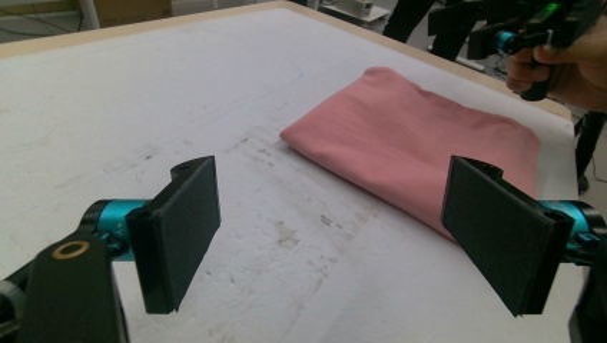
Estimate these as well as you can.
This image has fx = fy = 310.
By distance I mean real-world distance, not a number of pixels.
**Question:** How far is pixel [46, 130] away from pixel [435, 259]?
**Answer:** Around 29.7 cm.

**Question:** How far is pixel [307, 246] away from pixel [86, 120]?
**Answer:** Around 20.7 cm.

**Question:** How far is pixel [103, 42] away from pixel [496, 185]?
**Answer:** Around 42.8 cm.

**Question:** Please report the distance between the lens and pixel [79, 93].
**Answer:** Around 27.6 cm.

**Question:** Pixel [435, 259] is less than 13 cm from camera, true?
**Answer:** No.

